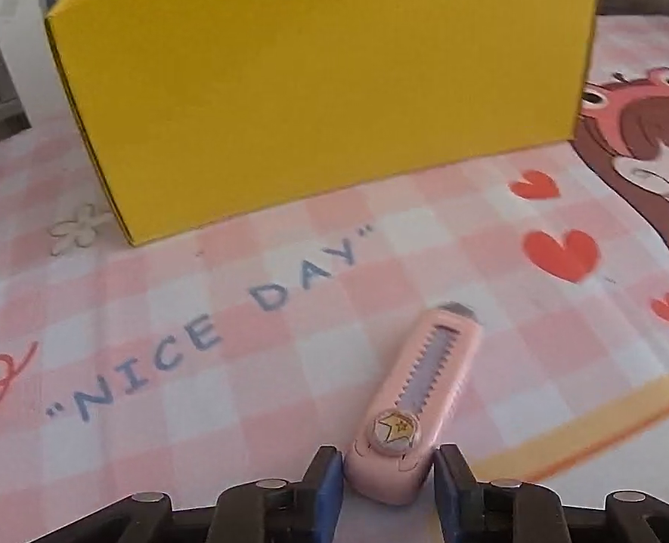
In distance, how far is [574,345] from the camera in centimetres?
19.2

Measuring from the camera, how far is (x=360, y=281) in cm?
22.6

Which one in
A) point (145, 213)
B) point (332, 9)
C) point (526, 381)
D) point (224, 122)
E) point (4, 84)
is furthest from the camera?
point (4, 84)

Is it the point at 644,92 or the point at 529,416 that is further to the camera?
the point at 644,92

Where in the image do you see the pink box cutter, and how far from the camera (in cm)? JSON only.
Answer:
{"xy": [416, 405], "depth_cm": 15.7}

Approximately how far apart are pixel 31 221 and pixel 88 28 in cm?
14.7

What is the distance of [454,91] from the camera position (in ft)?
0.810

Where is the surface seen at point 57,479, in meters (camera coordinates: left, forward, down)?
(0.102, 0.175, 0.071)

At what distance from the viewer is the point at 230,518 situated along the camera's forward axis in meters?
0.085

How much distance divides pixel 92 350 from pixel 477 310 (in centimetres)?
15.5

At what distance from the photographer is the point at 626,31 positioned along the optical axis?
1.351 ft

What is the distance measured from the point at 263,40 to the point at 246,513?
0.581ft

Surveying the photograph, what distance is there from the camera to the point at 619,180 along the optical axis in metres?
0.259

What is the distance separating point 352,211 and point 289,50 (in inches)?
3.18

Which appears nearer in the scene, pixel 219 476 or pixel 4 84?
pixel 219 476

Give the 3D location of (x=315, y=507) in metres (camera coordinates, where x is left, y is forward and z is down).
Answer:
(0.004, 0.102, 0.045)

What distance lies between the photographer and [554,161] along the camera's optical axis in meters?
0.274

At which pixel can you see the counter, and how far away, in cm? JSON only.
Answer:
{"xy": [162, 405], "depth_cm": 19.4}

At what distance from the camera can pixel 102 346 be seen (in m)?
0.217

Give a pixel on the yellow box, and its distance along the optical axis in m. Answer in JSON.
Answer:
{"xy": [328, 67], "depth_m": 0.222}
